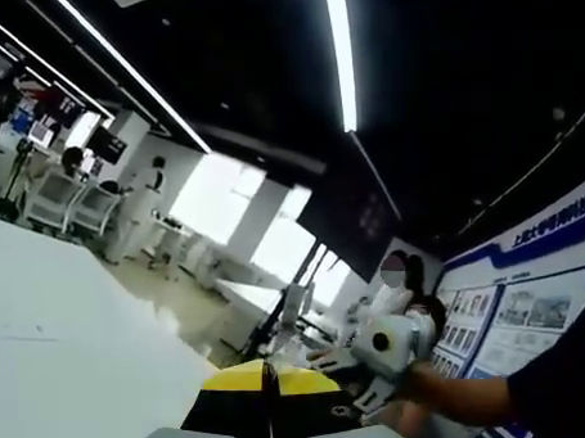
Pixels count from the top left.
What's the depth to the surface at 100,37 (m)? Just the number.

2.39

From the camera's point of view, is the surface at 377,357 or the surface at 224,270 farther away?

surface at 224,270

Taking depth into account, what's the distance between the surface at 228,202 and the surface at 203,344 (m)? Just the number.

3.41

